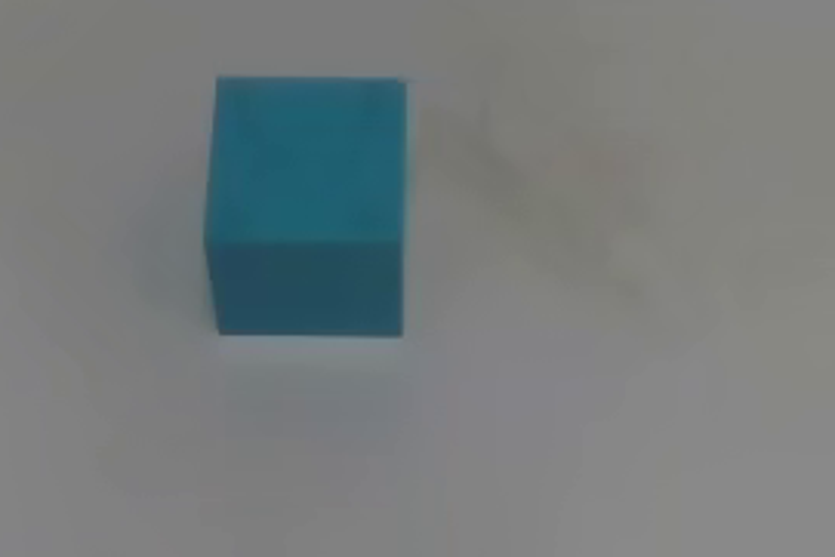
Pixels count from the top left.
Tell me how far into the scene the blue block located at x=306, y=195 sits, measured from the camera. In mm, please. It's about 365 mm away.
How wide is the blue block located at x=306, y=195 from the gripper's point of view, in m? Somewhere near 0.038 m.
